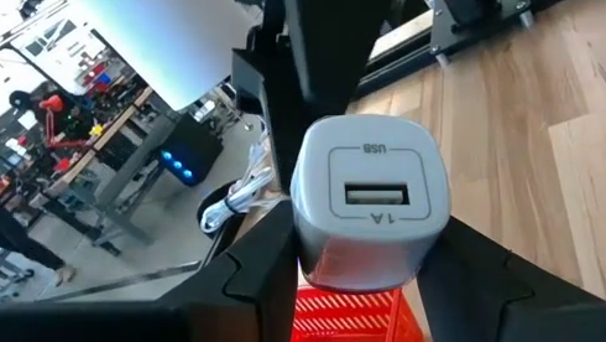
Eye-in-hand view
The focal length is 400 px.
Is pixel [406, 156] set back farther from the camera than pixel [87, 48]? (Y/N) N
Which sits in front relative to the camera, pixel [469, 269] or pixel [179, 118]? pixel [469, 269]
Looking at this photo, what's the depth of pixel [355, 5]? 10 cm
